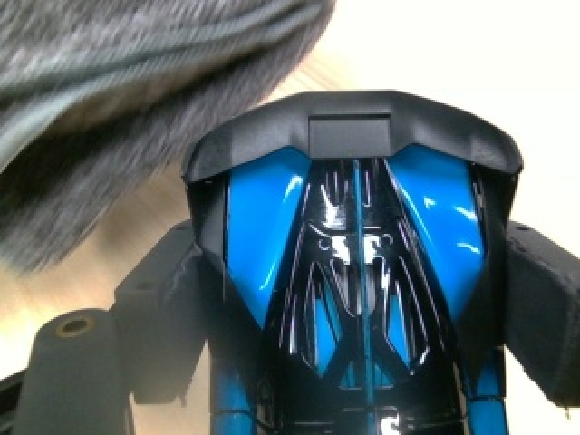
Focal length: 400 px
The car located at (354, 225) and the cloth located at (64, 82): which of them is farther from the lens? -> cloth
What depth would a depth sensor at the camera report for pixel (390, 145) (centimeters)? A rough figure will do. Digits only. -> 7
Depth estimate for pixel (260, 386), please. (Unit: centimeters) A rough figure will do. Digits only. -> 7
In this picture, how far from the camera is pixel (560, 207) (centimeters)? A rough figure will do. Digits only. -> 16
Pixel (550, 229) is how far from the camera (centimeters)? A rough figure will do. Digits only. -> 15
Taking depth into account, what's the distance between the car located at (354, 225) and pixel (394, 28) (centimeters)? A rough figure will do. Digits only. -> 19
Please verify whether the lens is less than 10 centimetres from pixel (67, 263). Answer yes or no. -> No
